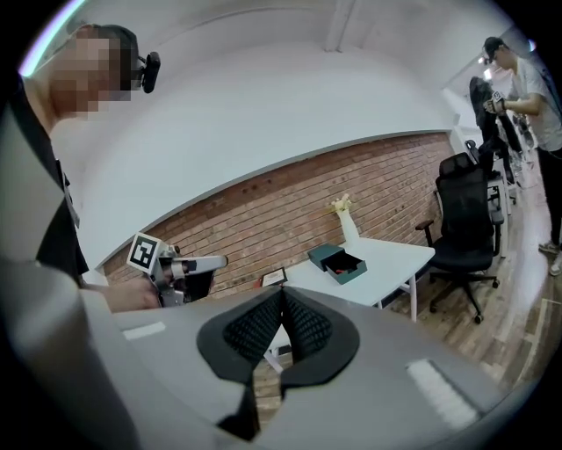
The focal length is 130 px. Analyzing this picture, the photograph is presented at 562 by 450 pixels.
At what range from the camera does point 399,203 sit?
0.964 meters

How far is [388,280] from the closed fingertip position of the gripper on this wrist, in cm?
45.7

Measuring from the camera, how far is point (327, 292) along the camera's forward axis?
0.464 metres

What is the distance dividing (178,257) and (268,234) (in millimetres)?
694

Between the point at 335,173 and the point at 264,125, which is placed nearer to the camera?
the point at 264,125

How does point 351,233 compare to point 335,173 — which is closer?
point 351,233

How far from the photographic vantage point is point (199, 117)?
77.1 cm

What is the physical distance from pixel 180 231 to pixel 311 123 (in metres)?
1.284

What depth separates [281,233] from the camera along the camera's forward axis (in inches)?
36.31

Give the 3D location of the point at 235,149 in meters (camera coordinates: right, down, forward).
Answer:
(-0.319, -0.479, 0.782)

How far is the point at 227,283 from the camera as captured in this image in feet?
2.945

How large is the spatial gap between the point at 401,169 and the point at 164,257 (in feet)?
5.470

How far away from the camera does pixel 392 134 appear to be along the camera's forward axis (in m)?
0.858

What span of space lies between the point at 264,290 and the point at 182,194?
3.212 feet

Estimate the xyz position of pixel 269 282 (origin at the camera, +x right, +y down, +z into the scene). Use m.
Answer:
(-0.080, 0.323, 0.673)

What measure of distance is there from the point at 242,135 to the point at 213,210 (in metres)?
0.568

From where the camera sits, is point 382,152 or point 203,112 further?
point 382,152

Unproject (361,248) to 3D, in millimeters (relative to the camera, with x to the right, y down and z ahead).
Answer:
(458, 153, 715)

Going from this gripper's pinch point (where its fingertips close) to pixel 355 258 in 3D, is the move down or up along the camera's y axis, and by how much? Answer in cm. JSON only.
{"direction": "down", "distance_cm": 10.8}

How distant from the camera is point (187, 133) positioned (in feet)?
2.511

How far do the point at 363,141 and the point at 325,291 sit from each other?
1138 millimetres

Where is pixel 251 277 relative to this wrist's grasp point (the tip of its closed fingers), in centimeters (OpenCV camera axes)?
(-22.9, 34.5, 79.9)

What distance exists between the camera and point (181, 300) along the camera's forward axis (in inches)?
7.31

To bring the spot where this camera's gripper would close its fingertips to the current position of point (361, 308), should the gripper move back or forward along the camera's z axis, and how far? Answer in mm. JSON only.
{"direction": "back", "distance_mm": 42}

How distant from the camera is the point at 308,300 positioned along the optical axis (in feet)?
0.274
